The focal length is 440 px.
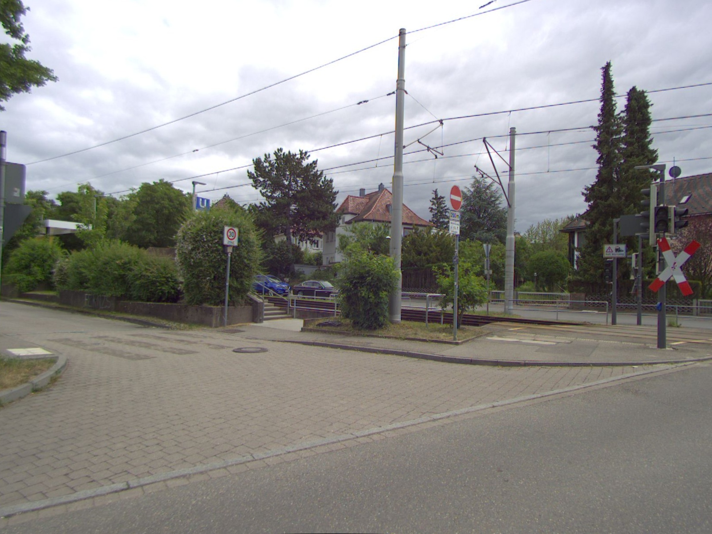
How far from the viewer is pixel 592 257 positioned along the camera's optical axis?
2969cm

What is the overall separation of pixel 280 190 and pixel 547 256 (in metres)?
29.5

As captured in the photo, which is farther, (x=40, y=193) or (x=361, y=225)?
(x=361, y=225)

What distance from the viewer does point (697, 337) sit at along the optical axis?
11.7 m

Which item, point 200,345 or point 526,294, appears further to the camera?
point 526,294

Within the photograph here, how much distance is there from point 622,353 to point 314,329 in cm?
741

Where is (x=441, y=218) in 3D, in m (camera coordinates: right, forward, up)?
(11.06, 57.59, 6.11)

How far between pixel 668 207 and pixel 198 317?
141ft

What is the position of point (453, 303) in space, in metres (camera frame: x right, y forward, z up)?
(2.70, 12.37, -0.98)

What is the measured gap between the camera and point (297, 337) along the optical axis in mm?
11115

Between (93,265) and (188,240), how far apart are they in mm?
6572

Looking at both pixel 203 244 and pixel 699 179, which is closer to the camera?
pixel 203 244

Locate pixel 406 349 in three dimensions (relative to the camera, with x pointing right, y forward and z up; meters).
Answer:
(1.06, 9.36, -1.69)

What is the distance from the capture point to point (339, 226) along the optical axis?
48857 mm

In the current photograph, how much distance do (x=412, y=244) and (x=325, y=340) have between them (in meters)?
30.3

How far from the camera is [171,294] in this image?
17.8 m

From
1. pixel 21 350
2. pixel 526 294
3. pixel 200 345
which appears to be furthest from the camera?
pixel 526 294

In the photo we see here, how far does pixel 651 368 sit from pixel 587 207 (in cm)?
2596

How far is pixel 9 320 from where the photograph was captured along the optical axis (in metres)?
12.6

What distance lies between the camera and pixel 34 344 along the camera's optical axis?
8.79 metres

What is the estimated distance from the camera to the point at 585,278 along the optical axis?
101ft

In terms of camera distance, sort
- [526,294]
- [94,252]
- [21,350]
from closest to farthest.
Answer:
1. [21,350]
2. [94,252]
3. [526,294]

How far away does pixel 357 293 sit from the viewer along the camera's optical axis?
12.3 m
